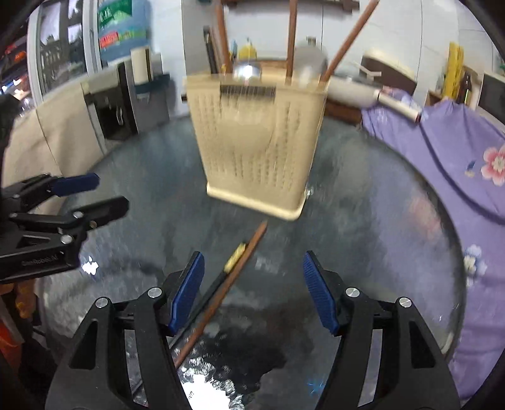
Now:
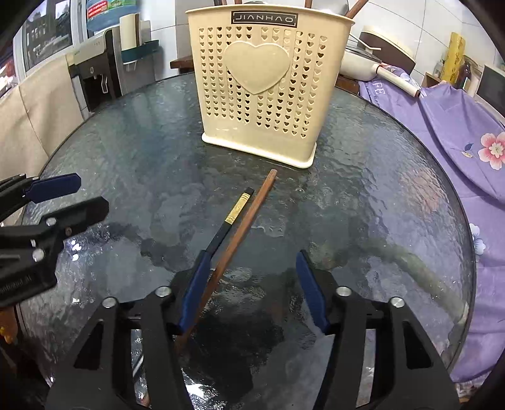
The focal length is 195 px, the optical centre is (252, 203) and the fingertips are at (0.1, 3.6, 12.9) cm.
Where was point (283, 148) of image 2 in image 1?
[274, 200]
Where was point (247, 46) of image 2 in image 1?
[235, 116]
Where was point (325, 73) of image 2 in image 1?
[303, 140]
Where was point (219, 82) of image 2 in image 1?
[216, 144]
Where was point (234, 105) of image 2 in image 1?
[231, 163]
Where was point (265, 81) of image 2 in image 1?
[253, 146]
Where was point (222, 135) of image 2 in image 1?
[223, 188]
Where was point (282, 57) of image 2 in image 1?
[265, 127]
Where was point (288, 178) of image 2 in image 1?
[279, 226]
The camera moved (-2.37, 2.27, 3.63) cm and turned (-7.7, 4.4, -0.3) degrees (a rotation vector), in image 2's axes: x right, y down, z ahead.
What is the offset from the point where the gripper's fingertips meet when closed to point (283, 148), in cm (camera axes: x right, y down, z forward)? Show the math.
Same point in image 1: (274, 200)
Lens distortion: too large to triangulate
Estimated depth ≈ 19.3 cm
Right of the camera ≈ 3.2 cm
Down from the camera ≈ -5.7 cm
From the fingertips = (right, down, depth) - fingertips = (3.2, -5.7, 19.3) - (0.1, 3.6, 12.9) = (3.1, -9.3, 6.4) cm
If I closed now, would that point be between the fingertips? no
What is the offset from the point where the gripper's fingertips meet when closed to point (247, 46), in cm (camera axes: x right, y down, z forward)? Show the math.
Same point in image 1: (235, 116)
Lens distortion: too large to triangulate
Estimated depth ≈ 11.9 cm
Right of the camera ≈ -0.4 cm
Down from the camera ≈ -12.7 cm
From the fingertips = (right, down, depth) - fingertips = (-0.4, -12.7, 11.9) - (0.1, 3.6, 12.9) = (-0.5, -16.3, -1.0) cm
If I closed now, would that point be between the fingertips? no
